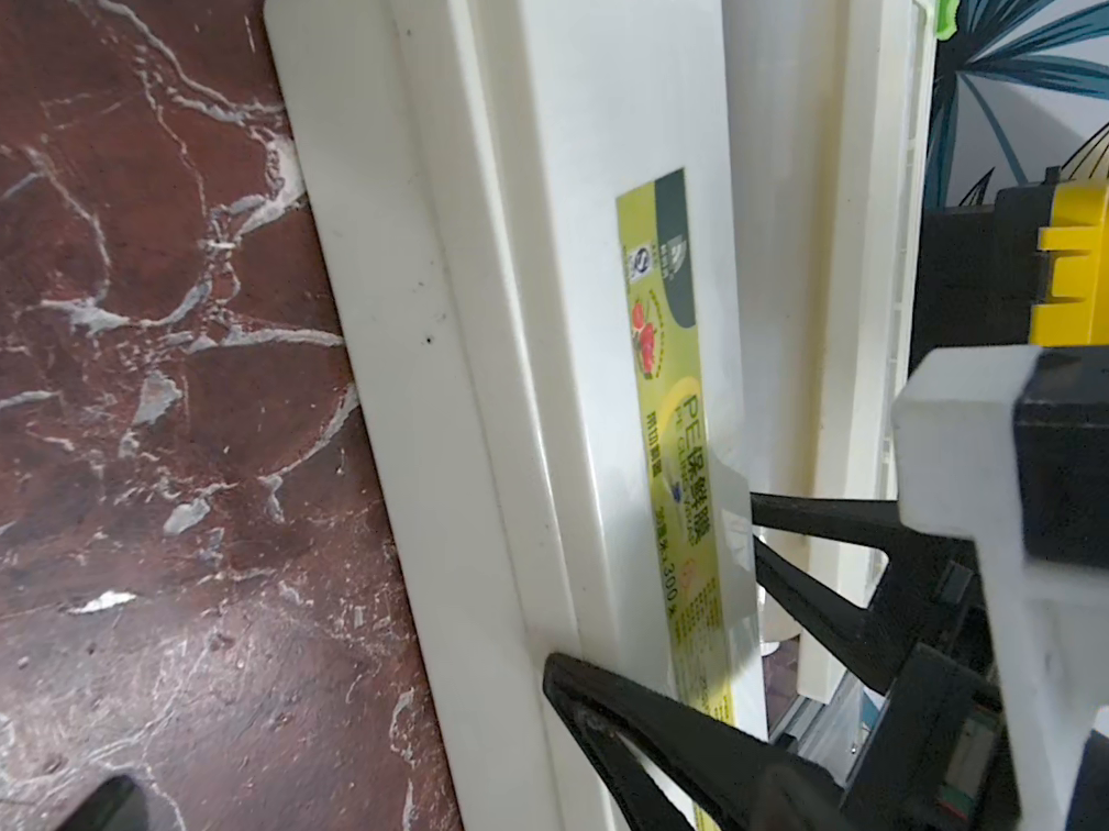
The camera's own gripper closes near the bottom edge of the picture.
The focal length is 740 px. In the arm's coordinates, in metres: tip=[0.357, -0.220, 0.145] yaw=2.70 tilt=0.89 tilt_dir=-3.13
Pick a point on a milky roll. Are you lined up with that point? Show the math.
Milky roll: at (769, 104)
Where the gripper would land if it went straight down: (64, 565)
Gap right in the image ≈ 0.288 m
Gap up in the image ≈ 0.136 m
Image right, in the arm's axes = (cos(yaw), sin(yaw)) = (cos(2.70), sin(2.70)) = (-0.904, 0.427)
Image up, in the arm's axes = (-sin(yaw), cos(yaw)) = (-0.427, -0.904)
Move = gap right * image right + gap up * image up = 0.288 * (-0.904, 0.427) + 0.136 * (-0.427, -0.904) = (-0.318, 0.000) m
Target = tip + move = (0.357, -0.220) + (-0.318, 0.000) = (0.039, -0.220) m
Distance to move = sqrt((-0.318)^2 + 0.000^2) = 0.318 m
Lined up (within 0.02 m)? 0.318 >= 0.02, so no
